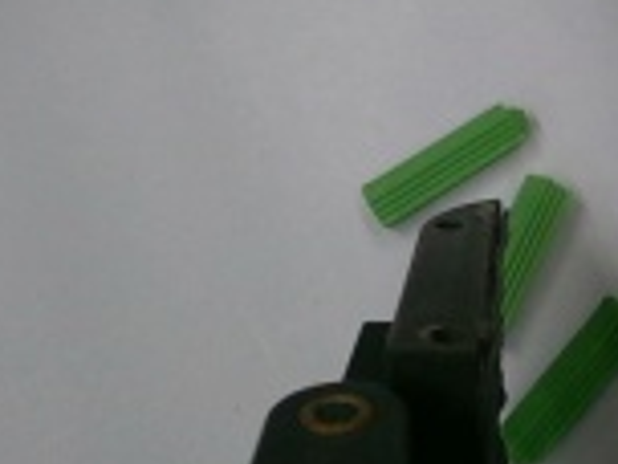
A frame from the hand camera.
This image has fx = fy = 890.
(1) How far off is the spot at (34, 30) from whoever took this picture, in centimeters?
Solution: 16.0 centimeters
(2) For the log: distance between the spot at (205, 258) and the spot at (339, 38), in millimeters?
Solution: 39 millimeters
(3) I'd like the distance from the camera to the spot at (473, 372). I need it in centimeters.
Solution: 7.0 centimeters
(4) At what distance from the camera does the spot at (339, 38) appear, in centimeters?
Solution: 14.0 centimeters
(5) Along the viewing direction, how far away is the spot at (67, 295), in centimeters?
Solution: 14.3 centimeters
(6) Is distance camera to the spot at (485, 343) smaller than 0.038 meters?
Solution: no
